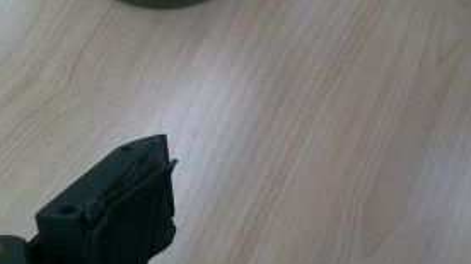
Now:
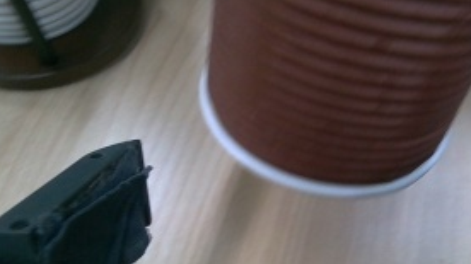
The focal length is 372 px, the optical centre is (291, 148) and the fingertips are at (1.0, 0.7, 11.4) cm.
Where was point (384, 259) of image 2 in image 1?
[448, 196]
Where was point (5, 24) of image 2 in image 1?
out of view
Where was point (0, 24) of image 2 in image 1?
out of view
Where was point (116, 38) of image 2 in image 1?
out of view
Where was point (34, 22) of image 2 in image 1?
out of view
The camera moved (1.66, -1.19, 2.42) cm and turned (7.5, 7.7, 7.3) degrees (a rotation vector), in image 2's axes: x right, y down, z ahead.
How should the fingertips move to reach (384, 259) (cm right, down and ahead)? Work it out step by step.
Same point in image 1: (448, 196)
Lens distortion: small
With the camera's turn undone = (448, 196) rotated by (-7.5, -7.7, -7.3) degrees = (402, 226)
Disparity in y = 226 - 259 = -33 px
Pixels from centre = 226 - 148 = 78 px
Depth = (focal length · move down - pixels from centre · move ahead) / disparity = (372 · (-1.19) - 78 · 2.42) / (-33) = (-442.68 - 188.76) / (-33) = -631.44 / (-33) = 19.1 cm
Right of the camera = (x - centre x) · depth / focal length = (384 - 291) · 19.1 / 372 = 4.8 cm
Down from the camera = (y - centre y) · depth / focal length = (259 - 148) · 19.1 / 372 = 5.7 cm
From the fingertips = (right, down, depth) - fingertips = (4.8, 5.7, 19.1) - (1.0, 0.7, 11.4) = (3.8, 5.0, 7.7) cm
Between the fingers? no
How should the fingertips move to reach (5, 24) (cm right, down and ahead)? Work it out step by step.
Same point in image 1: out of view, so can't triangulate
Depth by eye ≈ 16.3 cm
Right of the camera ≈ -12.7 cm
Down from the camera ≈ -5.5 cm
From the fingertips = (right, down, depth) - fingertips = (-12.7, -5.5, 16.3) - (1.0, 0.7, 11.4) = (-13.7, -6.2, 4.9) cm
Between the fingers? no
